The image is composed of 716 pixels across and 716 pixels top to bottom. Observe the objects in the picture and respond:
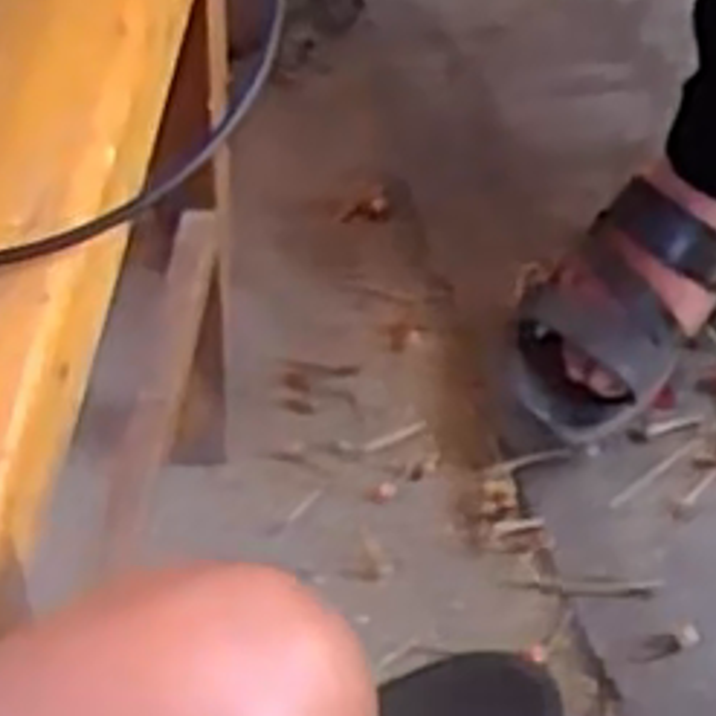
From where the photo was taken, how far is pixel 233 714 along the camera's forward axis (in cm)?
38.8

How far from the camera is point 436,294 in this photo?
1.020 metres

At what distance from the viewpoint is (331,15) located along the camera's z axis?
1.150 m

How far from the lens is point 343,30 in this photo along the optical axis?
1.149m

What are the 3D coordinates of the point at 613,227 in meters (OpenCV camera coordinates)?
(0.146, -0.074, 0.980)

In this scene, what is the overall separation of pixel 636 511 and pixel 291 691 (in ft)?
1.846

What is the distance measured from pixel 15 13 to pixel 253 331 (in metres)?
0.450

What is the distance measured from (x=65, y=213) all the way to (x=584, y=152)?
54.0 cm

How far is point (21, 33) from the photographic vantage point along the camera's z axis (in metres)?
0.591

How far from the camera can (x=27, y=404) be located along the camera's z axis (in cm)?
50.8

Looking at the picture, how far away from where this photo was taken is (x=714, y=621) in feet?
2.941

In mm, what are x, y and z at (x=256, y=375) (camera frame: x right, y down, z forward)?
(-63, 11, 1019)

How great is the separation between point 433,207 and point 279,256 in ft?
0.332

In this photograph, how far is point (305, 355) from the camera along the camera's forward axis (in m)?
1.020

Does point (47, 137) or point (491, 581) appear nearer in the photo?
point (47, 137)

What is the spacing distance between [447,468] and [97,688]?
0.609 metres

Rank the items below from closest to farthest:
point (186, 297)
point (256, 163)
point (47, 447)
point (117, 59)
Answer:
point (47, 447) < point (117, 59) < point (186, 297) < point (256, 163)

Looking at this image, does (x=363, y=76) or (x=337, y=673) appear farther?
(x=363, y=76)

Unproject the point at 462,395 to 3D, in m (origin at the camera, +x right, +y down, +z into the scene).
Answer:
(0.061, 0.022, 0.979)

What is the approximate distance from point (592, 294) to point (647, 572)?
0.530ft

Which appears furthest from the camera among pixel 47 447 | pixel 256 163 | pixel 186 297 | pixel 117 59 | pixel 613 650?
pixel 256 163

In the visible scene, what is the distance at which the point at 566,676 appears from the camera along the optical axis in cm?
90.1

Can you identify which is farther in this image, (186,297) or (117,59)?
(186,297)
